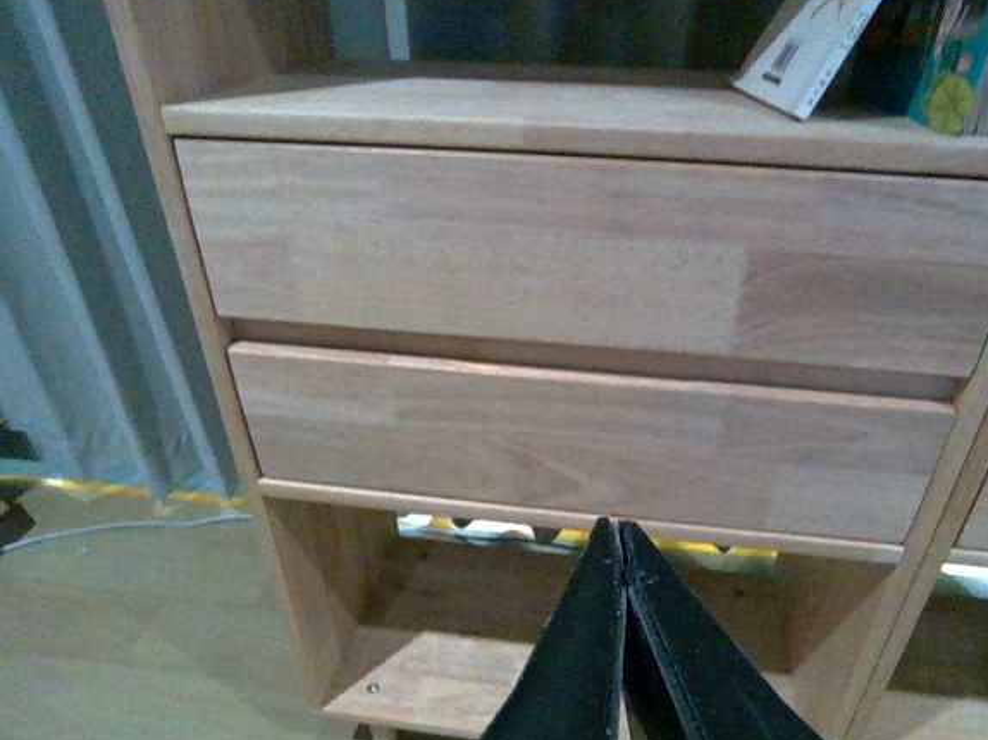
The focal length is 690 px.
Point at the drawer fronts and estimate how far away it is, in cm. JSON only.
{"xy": [586, 253], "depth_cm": 45.0}
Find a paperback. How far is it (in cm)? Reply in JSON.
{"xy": [813, 47], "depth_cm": 44.4}
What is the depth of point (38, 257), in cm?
100.9
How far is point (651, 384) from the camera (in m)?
0.498
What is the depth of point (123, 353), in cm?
109.9
